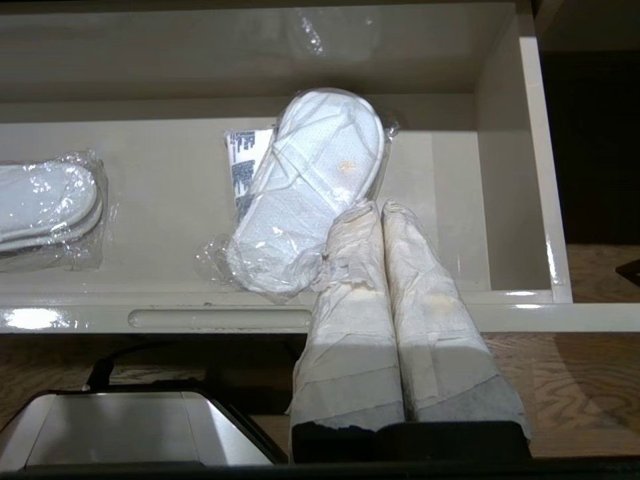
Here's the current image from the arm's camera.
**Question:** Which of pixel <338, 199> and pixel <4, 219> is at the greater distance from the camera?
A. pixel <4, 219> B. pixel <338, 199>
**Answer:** A.

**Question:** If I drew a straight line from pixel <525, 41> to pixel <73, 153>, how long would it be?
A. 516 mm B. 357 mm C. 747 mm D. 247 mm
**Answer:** A.

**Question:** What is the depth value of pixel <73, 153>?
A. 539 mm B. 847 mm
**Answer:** A.

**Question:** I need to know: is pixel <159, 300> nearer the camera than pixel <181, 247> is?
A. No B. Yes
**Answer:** B.

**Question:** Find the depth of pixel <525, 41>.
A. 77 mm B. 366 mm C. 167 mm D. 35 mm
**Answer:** B.

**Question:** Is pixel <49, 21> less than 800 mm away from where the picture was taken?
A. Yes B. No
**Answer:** A.

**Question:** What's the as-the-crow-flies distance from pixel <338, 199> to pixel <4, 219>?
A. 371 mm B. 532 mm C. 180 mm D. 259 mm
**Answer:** A.

